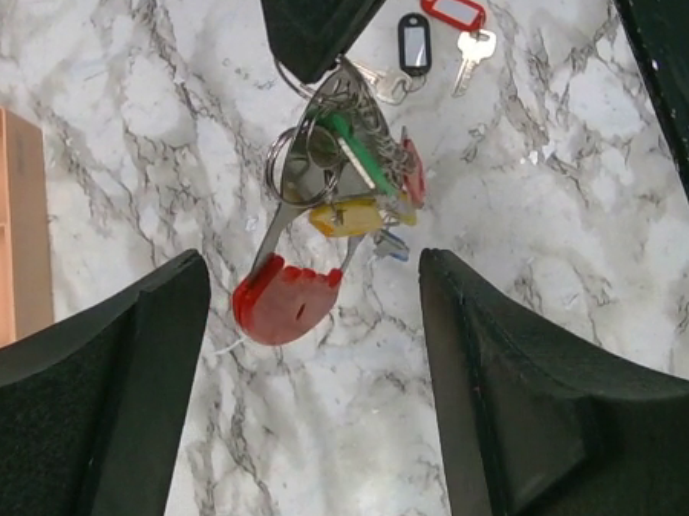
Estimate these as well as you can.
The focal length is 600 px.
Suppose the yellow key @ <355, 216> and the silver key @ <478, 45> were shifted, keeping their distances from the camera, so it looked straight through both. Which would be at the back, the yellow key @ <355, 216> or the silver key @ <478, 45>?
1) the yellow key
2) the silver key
2) the silver key
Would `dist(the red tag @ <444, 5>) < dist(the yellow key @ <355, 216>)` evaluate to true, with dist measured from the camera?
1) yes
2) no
2) no
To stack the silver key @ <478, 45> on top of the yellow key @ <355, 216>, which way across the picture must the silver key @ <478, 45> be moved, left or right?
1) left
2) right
1) left
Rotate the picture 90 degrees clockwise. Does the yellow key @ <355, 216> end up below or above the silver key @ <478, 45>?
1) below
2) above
2) above
